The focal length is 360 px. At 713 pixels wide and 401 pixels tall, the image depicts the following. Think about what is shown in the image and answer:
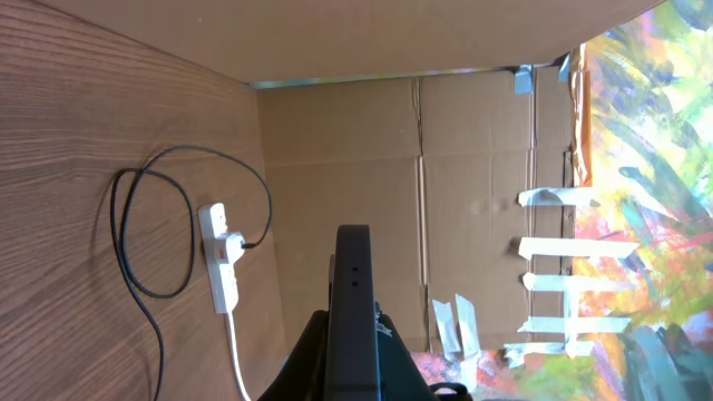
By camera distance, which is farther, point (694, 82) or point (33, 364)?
point (694, 82)

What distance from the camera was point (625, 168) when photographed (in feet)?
3.266

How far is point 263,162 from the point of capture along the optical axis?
1.021 meters

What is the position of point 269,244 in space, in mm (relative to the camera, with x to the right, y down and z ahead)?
(-249, 122, 1021)

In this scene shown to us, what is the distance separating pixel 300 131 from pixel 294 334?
0.621 m

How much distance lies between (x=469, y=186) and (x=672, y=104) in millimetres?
585

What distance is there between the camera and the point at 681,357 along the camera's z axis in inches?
42.39

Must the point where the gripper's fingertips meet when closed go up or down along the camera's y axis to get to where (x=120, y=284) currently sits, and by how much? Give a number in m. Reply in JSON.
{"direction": "down", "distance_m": 0.069}

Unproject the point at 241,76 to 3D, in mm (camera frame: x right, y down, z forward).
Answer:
(-265, -285, 822)

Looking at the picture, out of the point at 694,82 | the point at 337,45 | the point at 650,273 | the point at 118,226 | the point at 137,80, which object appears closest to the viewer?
the point at 118,226

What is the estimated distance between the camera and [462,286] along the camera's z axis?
41.80 inches

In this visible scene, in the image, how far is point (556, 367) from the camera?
3.587 feet

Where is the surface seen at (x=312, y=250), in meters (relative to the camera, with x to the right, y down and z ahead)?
(-0.132, 0.144, 1.070)

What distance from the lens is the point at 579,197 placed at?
100.8 cm

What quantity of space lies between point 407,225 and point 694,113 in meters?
0.834

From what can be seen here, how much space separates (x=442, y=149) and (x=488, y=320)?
1.727 ft

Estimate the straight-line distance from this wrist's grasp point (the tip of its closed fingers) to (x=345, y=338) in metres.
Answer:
0.021

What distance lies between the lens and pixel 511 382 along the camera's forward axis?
1108 millimetres

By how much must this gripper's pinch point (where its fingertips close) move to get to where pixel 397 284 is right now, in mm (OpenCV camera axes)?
(119, 213, 976)

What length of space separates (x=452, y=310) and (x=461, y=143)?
491 millimetres

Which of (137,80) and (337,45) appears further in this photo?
(337,45)

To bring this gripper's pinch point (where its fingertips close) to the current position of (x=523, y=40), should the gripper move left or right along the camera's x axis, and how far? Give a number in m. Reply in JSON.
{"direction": "right", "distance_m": 0.317}

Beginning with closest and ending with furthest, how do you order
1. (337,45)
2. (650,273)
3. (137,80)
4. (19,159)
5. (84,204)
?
(19,159) < (84,204) < (137,80) < (337,45) < (650,273)

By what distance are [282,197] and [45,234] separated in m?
0.709

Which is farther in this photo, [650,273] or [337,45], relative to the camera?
[650,273]

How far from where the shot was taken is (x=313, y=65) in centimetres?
78.1

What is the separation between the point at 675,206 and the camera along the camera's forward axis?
1.007 meters
